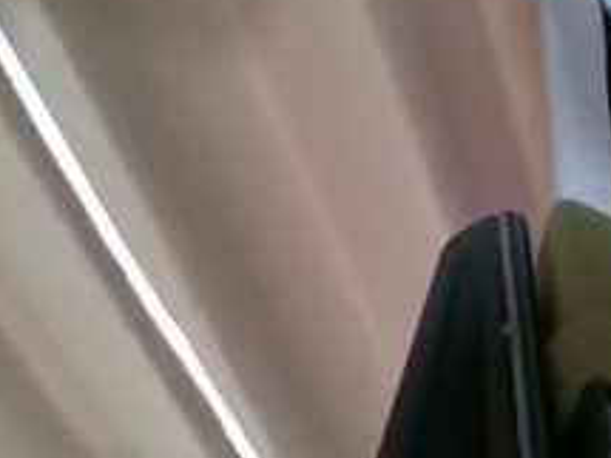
### Which one is deeper in the image, the point at (69,214) or the point at (373,291)?
the point at (373,291)

### Which one is deeper in the image, the point at (146,345) or the point at (464,72)?
the point at (146,345)

### How far does the camera sit from the point at (254,166) (inches)?
about 24.6 inches

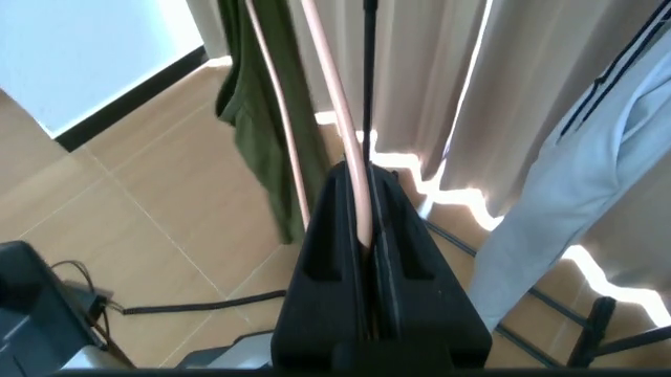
### Which one is deeper in the image, the point at (196,84) or the point at (482,60)?
the point at (196,84)

### Which one is deeper in the image, the point at (171,219) or the point at (579,304)?
the point at (171,219)

### How far does the camera sit from the point at (504,78) (inches)?
about 30.7 inches

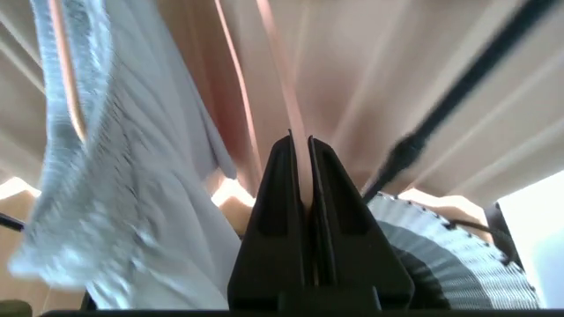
### Which one is deeper in the image, the point at (345,49) or the point at (19,183)?
the point at (19,183)

### Which one is deeper in the image, the point at (38,110) or the point at (292,16)?
the point at (38,110)

### How far does the camera sit from the point at (468,277) (inches)?
about 29.5 inches

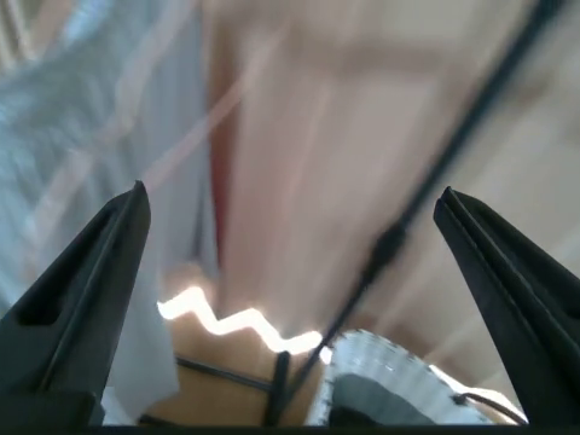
### Which one is deeper in the image, the point at (214,367) or the point at (226,28)?
the point at (214,367)

### Which one is deeper in the image, the point at (493,312) or the point at (476,365)?
the point at (476,365)

### How far does the camera sit from the point at (282,45) (inches)?
about 23.2 inches

